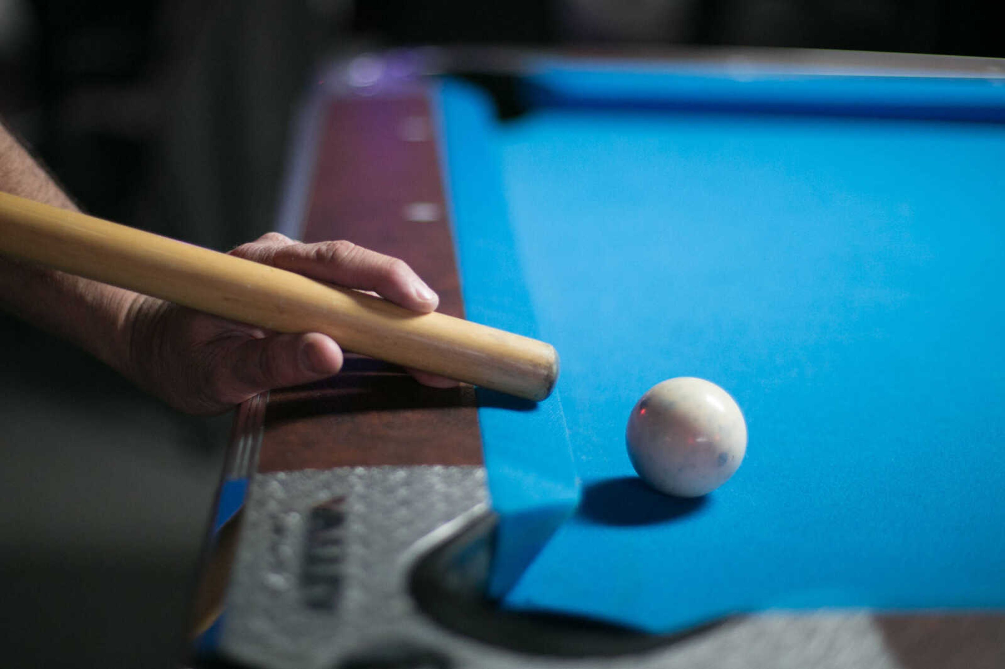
What's the z-distance of the white cue ball from the camera? I need it in centimeters. Answer: 64.4 cm
What's the z-distance of the spot at pixel (272, 329) from the camera? I need it in centimeters. Answer: 69.6 cm
What's the z-distance of the spot at pixel (517, 356) from the camera? I need it in centimeters. Answer: 69.3 cm
What's the z-distance of the spot at pixel (586, 323) from the camera? I need it in centimeters. Answer: 84.7 cm
What's the z-distance of the spot at pixel (377, 495) from the camera? I need it in centimeters. Answer: 61.9 cm
Determine the distance from the spot at pixel (272, 329) to the white cue ball seen at (686, 437). I need it in centimeters. Answer: 21.5 cm
